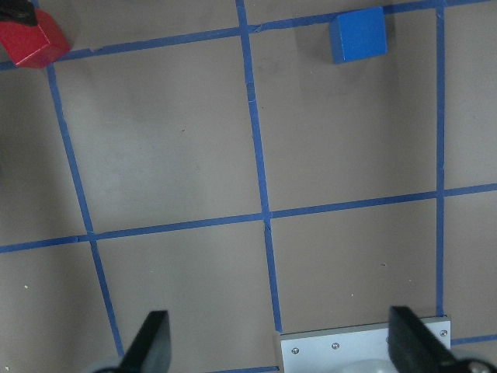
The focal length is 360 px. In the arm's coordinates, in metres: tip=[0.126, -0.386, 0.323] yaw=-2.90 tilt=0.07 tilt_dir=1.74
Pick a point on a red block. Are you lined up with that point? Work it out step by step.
Red block: at (33, 47)
Spot straight below the gripper: (260, 184)
Error right in the image ~ -0.248 m
Error up in the image ~ 0.170 m
Image right, in the arm's axes = (cos(yaw), sin(yaw)) = (cos(-2.90), sin(-2.90)) = (-0.971, -0.239)
Image up, in the arm's axes = (-sin(yaw), cos(yaw)) = (0.239, -0.971)
Move = error right * image right + error up * image up = -0.248 * (-0.971, -0.239) + 0.170 * (0.239, -0.971) = (0.281, -0.106) m
Target = tip + move = (0.126, -0.386) + (0.281, -0.106) = (0.407, -0.492) m
Length of the move = sqrt(0.281**2 + (-0.106)**2) = 0.300 m
Lined up (within 0.02 m)? 0.300 >= 0.02, so no
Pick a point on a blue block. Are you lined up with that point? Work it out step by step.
Blue block: at (358, 33)
Spot straight below the gripper: (260, 184)
Error right in the image ~ 0.108 m
Error up in the image ~ 0.176 m
Image right, in the arm's axes = (cos(yaw), sin(yaw)) = (cos(-2.90), sin(-2.90)) = (-0.971, -0.239)
Image up, in the arm's axes = (-sin(yaw), cos(yaw)) = (0.239, -0.971)
Move = error right * image right + error up * image up = 0.108 * (-0.971, -0.239) + 0.176 * (0.239, -0.971) = (-0.063, -0.197) m
Target = tip + move = (0.126, -0.386) + (-0.063, -0.197) = (0.063, -0.583) m
Length of the move = sqrt((-0.063)**2 + (-0.197)**2) = 0.207 m
Lined up (within 0.02 m)? 0.207 >= 0.02, so no
